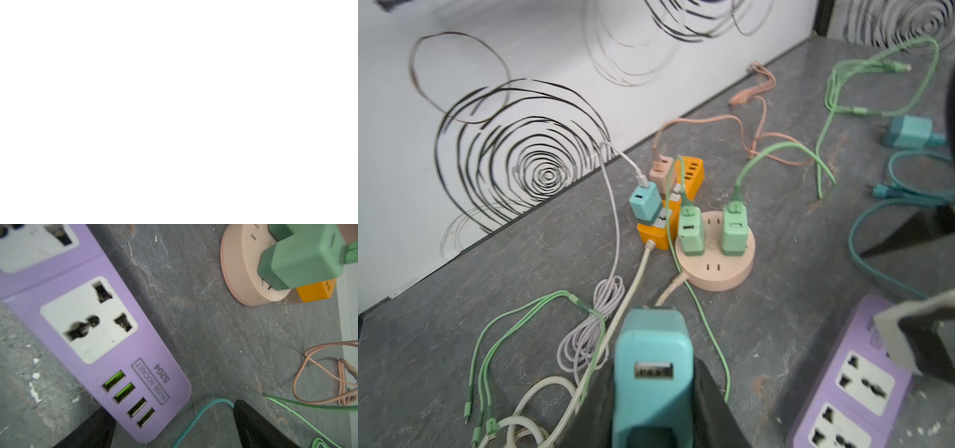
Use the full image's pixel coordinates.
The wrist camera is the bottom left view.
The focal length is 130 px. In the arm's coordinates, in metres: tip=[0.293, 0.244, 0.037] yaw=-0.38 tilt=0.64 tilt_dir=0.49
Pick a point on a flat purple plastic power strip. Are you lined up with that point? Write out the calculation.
Flat purple plastic power strip: pixel (108, 340)
Where the gripper would land if lowered straight down: (173, 406)
Error right in the image: about -0.044 m
Error up in the image: about 0.047 m
Image right, in the arm's axes = (cos(yaw), sin(yaw)) = (cos(-0.38), sin(-0.38)) = (0.929, -0.371)
Image up, in the arm's axes = (-sin(yaw), cos(yaw)) = (0.371, 0.929)
Move = error right * image right + error up * image up = -0.044 * (0.929, -0.371) + 0.047 * (0.371, 0.929) = (-0.023, 0.060) m
Goal = tip + move = (0.293, 0.244) + (-0.023, 0.060) = (0.270, 0.304) m
Distance to move = sqrt((-0.023)^2 + 0.060^2) = 0.064 m
Lined up (within 0.02 m)? 0.064 >= 0.02, so no
